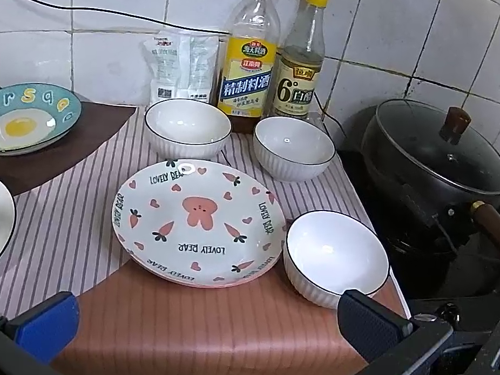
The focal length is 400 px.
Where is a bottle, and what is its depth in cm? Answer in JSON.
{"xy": [254, 33], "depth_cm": 54.7}
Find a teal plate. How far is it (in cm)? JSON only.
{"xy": [20, 118], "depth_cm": 58.9}
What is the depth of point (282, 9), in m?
0.576
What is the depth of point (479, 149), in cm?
52.9
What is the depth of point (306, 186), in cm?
57.5
